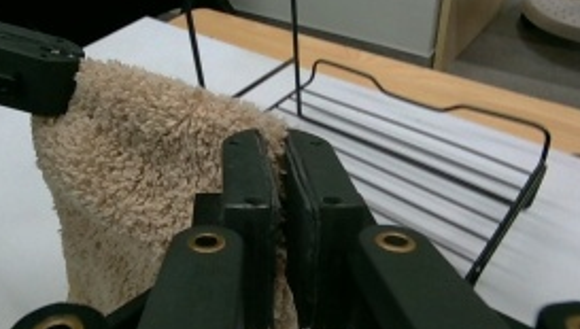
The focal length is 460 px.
What's the camera depth reading for the towel at (x=143, y=170)?
A. 13.6 centimetres
B. 6.9 centimetres

A

I want to know how far the point at (x=332, y=177) is from the camera.
A. 18.0 centimetres
B. 36.8 centimetres
C. 8.8 centimetres

C

I want to know how far the point at (x=379, y=260) is from the camera.
A. 6.8 centimetres
B. 30.8 centimetres
C. 14.5 centimetres

A

Report the depth value at the point at (x=313, y=289).
A. 11.6 centimetres
B. 8.2 centimetres
C. 5.7 centimetres

B

Where along the depth axis is the point at (x=462, y=64), counting from the camera?
A. 165.7 centimetres
B. 88.7 centimetres

A

Looking at this photo, is the point at (x=572, y=213) or the point at (x=173, y=194) farther from where the picture was taken?
A. the point at (x=572, y=213)
B. the point at (x=173, y=194)

A

The point at (x=544, y=289) — depth?
A. 15.4 centimetres
B. 29.7 centimetres
C. 57.0 centimetres
D. 8.0 centimetres

B

How far do you reckon the point at (x=313, y=289) is from the towel at (x=143, y=170)?
A. 14.2 centimetres
B. 7.6 centimetres
C. 26.8 centimetres
D. 4.0 centimetres

B

